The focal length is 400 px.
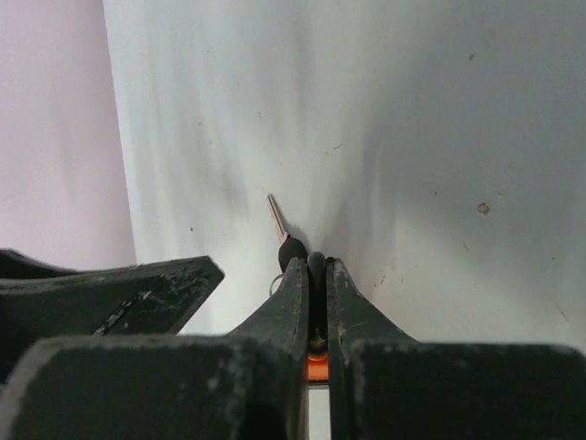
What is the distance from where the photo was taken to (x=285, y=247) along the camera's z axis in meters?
0.214

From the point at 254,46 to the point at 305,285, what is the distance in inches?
6.48

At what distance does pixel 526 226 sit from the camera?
0.110 m

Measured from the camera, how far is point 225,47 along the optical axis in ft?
0.830

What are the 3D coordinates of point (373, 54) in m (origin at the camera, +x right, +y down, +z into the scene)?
(0.031, -0.064, 0.151)

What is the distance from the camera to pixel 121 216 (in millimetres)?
619

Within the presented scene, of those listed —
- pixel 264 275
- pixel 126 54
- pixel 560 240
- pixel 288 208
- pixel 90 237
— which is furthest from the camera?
pixel 90 237

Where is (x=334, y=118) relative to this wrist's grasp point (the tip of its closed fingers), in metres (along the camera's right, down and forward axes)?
(0.008, -0.063, 0.026)

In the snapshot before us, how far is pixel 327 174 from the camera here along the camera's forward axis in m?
0.185

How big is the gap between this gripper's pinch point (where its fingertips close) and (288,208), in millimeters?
74

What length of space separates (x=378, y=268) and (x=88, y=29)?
581mm

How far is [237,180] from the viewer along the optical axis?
0.266 metres

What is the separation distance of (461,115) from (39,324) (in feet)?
0.559

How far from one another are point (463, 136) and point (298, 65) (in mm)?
98

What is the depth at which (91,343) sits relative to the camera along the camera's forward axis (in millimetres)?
36

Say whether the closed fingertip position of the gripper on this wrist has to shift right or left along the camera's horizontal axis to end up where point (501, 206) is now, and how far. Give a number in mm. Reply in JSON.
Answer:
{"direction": "right", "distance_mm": 53}

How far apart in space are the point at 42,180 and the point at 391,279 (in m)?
0.557

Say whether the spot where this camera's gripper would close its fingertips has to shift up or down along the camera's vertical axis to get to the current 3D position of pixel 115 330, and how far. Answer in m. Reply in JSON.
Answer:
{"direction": "down", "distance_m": 0.027}

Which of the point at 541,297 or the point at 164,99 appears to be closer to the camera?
the point at 541,297

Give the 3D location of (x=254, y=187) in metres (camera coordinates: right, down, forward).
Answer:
(-0.024, -0.020, 0.247)

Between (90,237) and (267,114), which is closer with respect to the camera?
(267,114)

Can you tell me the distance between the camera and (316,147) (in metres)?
0.189

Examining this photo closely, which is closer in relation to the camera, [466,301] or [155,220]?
[466,301]

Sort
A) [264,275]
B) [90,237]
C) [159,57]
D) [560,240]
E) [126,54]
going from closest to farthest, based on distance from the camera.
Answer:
[560,240], [264,275], [159,57], [126,54], [90,237]

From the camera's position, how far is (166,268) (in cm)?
17.0

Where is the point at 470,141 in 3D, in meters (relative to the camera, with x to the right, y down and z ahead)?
(0.057, -0.025, 0.122)
